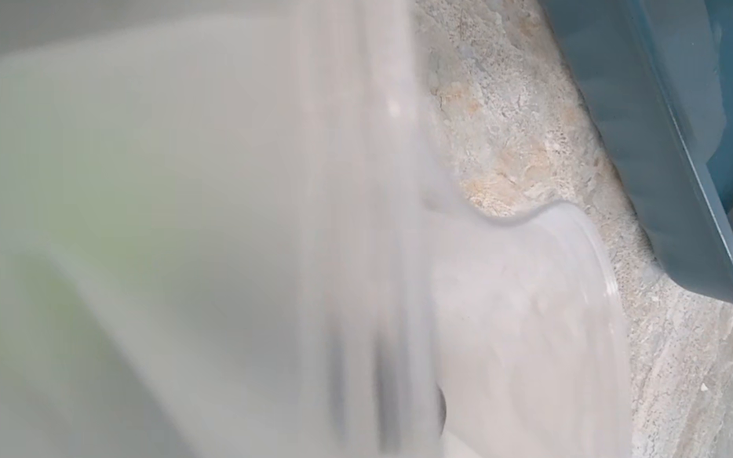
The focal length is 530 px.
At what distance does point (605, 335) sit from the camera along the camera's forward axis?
0.889 feet

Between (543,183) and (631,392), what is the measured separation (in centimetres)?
13.3

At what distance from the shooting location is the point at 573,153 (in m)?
0.261

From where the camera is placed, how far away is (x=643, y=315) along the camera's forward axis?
285mm

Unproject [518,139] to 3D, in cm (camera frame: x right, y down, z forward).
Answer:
(7.6, -4.1, 25.0)

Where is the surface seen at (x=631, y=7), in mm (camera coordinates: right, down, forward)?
(104, -81, 187)

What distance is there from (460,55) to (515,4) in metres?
0.040

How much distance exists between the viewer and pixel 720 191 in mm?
302

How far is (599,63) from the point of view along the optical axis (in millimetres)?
227

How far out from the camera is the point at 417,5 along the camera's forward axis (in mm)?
227

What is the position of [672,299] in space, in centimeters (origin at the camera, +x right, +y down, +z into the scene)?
(19.0, 4.2, 29.4)

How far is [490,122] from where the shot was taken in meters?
0.244

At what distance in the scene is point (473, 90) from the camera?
24.0 centimetres

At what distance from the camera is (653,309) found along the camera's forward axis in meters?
0.288

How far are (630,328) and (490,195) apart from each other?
0.403 feet
